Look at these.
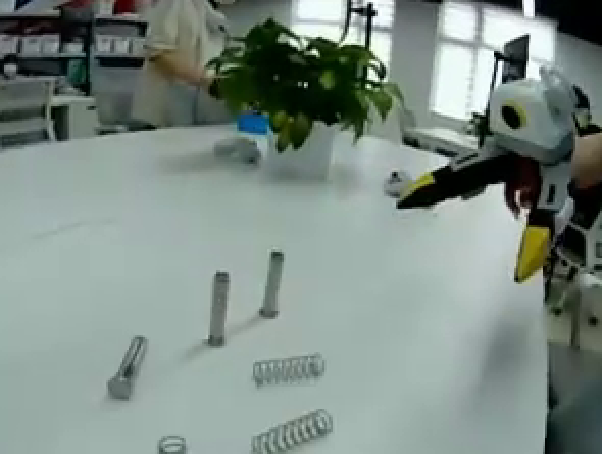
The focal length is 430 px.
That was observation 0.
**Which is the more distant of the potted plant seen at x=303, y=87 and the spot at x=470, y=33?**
spot at x=470, y=33

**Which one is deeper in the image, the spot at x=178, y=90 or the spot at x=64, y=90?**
spot at x=64, y=90

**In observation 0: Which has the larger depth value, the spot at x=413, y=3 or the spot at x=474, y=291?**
spot at x=413, y=3

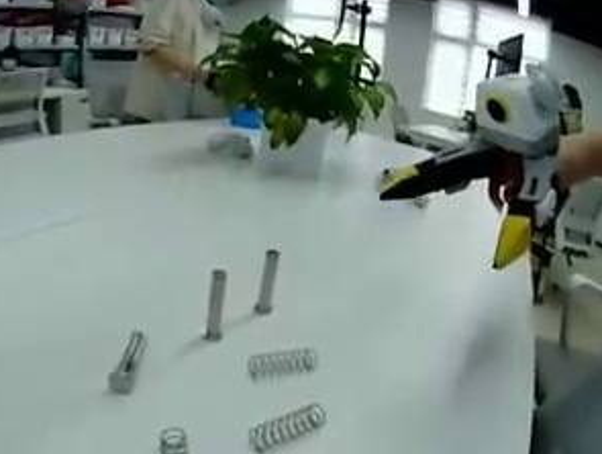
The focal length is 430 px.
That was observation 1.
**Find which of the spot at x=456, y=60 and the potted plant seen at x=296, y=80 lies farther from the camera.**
spot at x=456, y=60

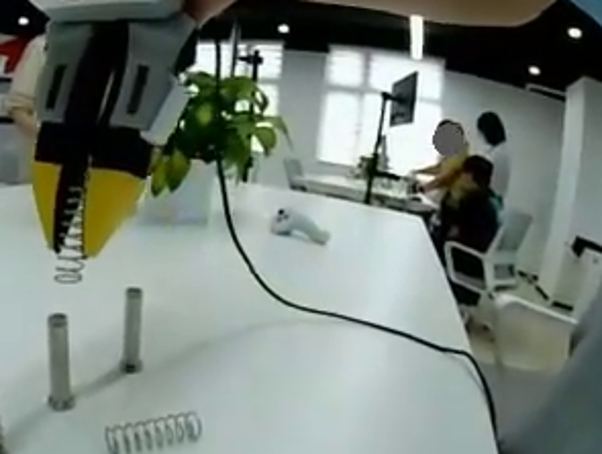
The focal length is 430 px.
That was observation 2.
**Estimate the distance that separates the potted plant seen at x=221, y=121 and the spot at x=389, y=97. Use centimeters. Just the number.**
248.7

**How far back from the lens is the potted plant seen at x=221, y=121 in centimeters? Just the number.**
76.0

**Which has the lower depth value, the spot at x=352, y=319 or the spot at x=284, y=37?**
spot at x=352, y=319

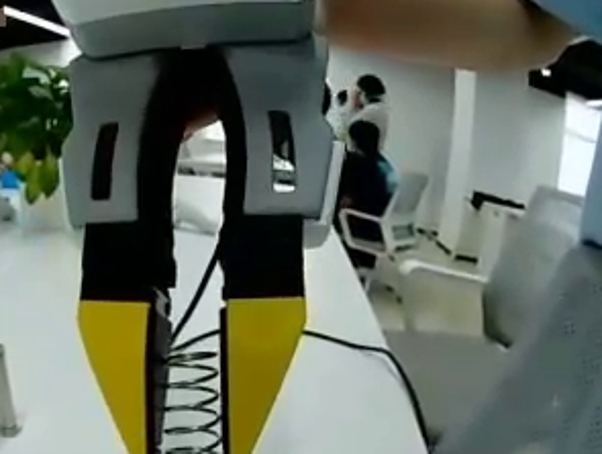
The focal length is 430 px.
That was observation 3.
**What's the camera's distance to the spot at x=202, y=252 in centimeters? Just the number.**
64.7

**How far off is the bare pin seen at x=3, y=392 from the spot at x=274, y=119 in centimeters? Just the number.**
20.6

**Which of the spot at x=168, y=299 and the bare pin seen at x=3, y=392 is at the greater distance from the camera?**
bare pin seen at x=3, y=392

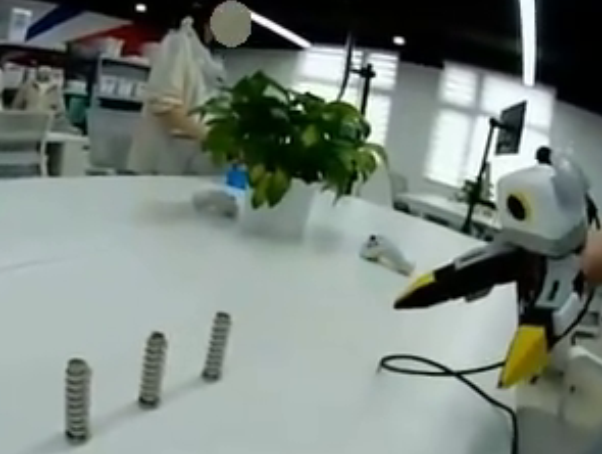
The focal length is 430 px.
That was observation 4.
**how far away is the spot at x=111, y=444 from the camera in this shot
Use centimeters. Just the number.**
22.5

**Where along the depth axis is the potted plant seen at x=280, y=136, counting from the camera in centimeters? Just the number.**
81.1

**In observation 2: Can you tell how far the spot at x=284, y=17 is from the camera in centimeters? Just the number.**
510.3

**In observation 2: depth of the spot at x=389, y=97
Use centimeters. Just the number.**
299.6

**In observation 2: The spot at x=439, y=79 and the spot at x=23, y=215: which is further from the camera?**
spot at x=439, y=79

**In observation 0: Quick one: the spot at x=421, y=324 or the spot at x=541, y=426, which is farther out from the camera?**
spot at x=421, y=324

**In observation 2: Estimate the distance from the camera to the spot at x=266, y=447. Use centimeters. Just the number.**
21.9

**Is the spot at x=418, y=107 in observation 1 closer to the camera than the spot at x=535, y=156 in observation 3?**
no

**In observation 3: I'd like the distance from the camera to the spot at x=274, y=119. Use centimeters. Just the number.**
12.4

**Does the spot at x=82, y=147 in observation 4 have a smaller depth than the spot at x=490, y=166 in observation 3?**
yes

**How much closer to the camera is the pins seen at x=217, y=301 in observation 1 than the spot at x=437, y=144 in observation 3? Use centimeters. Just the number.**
477.7

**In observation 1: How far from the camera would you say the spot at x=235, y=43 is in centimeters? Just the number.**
86.8

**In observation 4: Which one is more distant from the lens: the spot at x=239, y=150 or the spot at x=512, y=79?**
spot at x=512, y=79

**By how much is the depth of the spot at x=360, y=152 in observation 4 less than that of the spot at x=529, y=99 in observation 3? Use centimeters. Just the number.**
321.7

